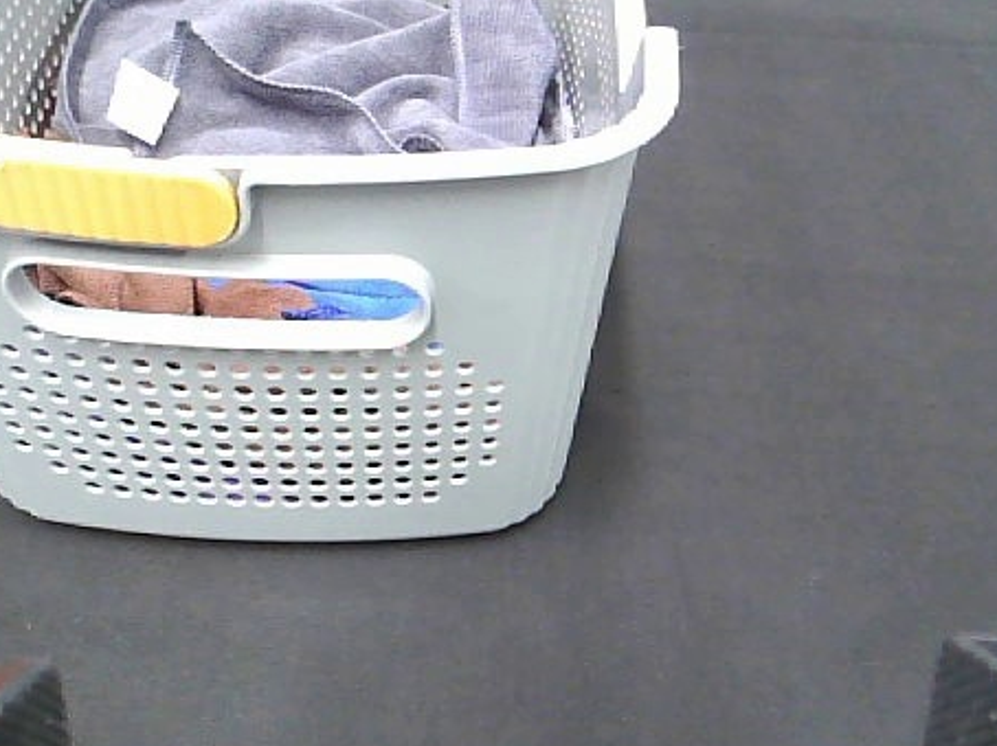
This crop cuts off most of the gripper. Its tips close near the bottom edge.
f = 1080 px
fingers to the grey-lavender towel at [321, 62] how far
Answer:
0.430 meters.
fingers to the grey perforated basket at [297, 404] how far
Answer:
0.241 meters.
